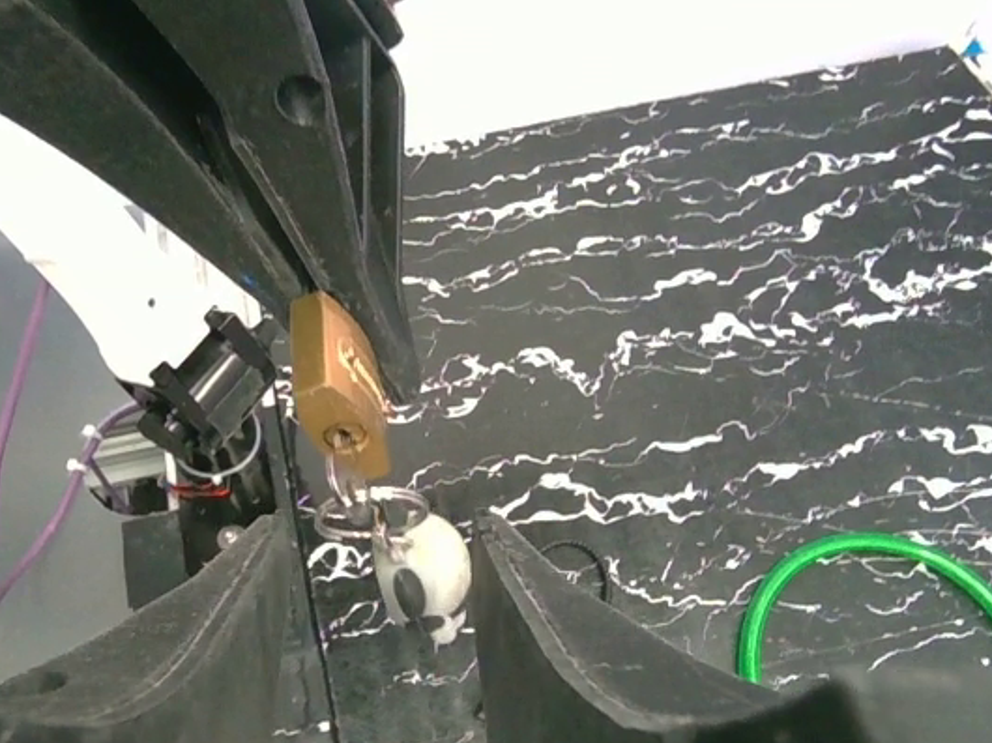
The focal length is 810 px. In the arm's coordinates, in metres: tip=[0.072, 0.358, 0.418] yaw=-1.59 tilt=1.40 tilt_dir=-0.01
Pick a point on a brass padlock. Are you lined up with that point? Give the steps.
Brass padlock: pixel (339, 401)
Going straight down, the gripper lands at: (383, 567)
Offset right in the picture ≈ -0.006 m
Offset up in the picture ≈ 0.020 m
Picture right, in the arm's axes = (cos(yaw), sin(yaw)) = (cos(-1.59), sin(-1.59)) = (-0.019, -1.000)
Picture up, in the arm's axes = (-sin(yaw), cos(yaw)) = (1.000, -0.019)
Move = offset right × picture right + offset up × picture up = -0.006 × (-0.019, -1.000) + 0.020 × (1.000, -0.019) = (0.020, 0.006) m
Target = tip + move = (0.072, 0.358) + (0.020, 0.006) = (0.092, 0.364) m
Length of the move = √(0.020² + 0.006²) = 0.021 m
Lined up (within 0.02 m)? 0.021 ≥ 0.02, so no
